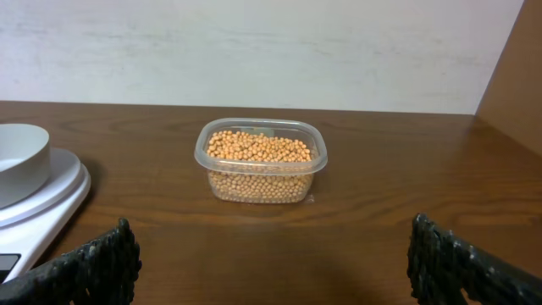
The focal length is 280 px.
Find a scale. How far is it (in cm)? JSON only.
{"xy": [35, 219], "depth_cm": 27.6}
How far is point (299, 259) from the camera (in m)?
0.284
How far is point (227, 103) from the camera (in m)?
0.613
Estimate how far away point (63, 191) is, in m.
0.303
